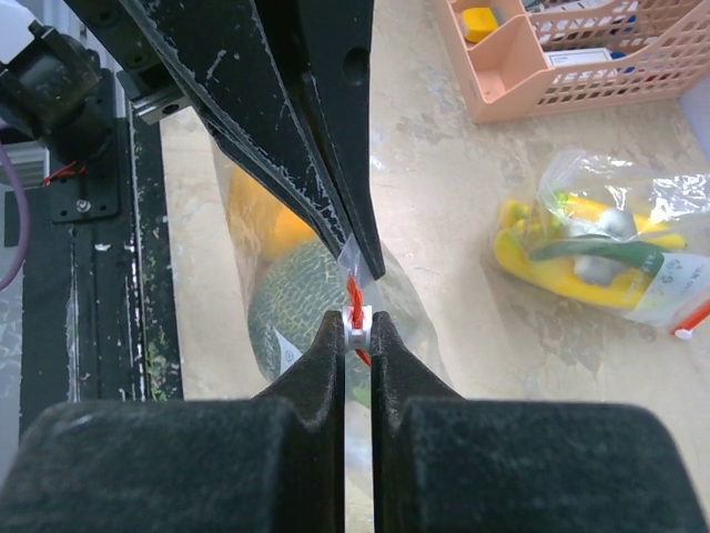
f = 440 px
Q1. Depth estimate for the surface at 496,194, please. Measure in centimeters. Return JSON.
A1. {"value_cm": 53.9}

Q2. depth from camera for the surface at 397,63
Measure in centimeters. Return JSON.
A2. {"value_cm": 58.7}

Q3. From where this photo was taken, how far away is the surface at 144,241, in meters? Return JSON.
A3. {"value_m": 0.482}

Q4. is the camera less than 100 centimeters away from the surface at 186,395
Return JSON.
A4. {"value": true}

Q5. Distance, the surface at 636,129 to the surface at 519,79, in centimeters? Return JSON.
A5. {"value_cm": 19.0}

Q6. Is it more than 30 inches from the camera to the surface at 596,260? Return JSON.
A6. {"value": false}

